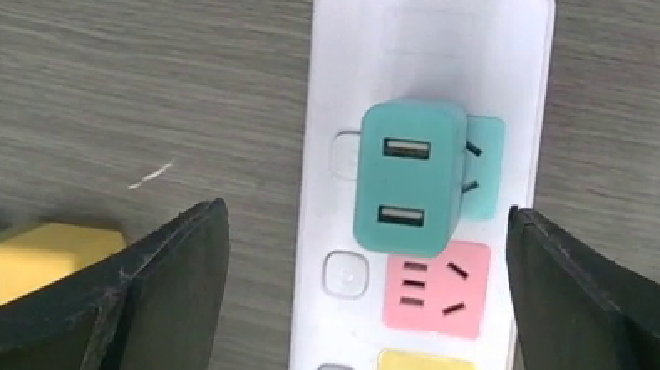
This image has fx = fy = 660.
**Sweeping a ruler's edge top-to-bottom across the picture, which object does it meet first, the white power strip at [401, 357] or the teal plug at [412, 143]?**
the teal plug

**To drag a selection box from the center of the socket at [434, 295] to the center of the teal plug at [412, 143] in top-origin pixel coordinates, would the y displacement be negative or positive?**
negative

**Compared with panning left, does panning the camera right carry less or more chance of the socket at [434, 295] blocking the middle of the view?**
more

